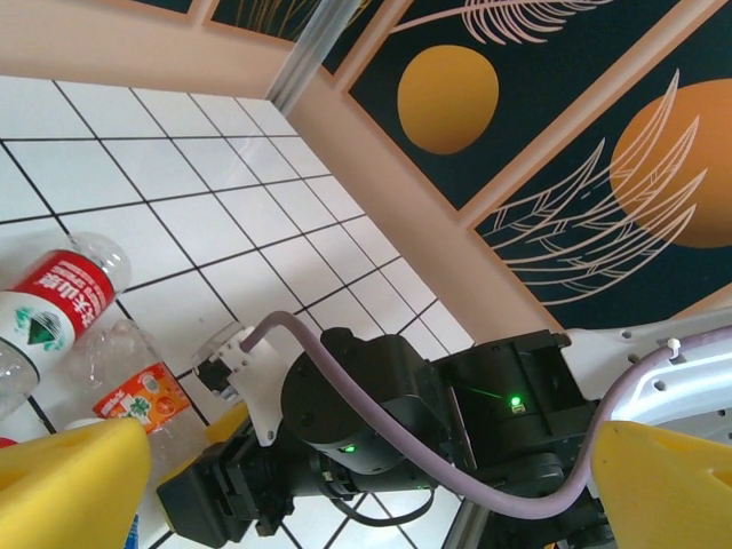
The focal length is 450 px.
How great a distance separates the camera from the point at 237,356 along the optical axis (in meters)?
0.286

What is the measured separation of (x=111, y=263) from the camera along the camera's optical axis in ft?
1.204

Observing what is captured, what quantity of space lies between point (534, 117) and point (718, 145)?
249mm

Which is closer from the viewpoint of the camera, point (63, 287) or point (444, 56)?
point (63, 287)

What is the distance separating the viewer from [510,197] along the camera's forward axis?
0.766 meters

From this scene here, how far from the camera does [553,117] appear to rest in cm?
70.1

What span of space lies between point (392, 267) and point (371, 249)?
4.8cm

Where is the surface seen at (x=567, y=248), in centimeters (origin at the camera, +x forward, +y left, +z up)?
(74.3, -33.7, 4.7)

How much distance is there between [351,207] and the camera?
2.660ft

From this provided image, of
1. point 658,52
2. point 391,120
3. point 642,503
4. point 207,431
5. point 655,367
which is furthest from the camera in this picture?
point 391,120

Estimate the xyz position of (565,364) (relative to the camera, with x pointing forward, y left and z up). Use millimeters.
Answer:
(259, -116, -50)

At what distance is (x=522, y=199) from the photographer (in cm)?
75.8

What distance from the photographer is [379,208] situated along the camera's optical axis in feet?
2.891

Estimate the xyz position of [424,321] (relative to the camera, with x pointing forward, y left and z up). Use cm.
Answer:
(72.8, -9.8, -7.2)

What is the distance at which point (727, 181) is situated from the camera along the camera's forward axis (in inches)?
24.39

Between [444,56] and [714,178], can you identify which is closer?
[714,178]

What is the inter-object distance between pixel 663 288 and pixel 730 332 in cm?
51.0

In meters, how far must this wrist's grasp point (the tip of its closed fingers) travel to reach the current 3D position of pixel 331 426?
0.121

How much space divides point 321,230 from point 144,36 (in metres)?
0.353

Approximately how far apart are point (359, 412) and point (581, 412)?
0.427ft

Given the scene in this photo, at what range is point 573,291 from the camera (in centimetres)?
75.7

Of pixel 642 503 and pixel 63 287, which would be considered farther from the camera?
pixel 63 287

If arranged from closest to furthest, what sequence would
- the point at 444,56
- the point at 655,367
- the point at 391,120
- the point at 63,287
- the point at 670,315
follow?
the point at 655,367, the point at 63,287, the point at 670,315, the point at 444,56, the point at 391,120

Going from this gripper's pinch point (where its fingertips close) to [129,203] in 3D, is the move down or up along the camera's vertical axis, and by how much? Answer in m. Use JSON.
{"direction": "up", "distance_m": 0.117}

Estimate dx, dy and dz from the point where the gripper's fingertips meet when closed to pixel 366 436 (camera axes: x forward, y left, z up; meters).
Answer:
(0.113, 0.000, -0.039)

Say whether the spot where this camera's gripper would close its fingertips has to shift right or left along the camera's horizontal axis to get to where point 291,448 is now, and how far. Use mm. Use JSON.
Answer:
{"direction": "left", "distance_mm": 48}

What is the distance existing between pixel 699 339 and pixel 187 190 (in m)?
0.541
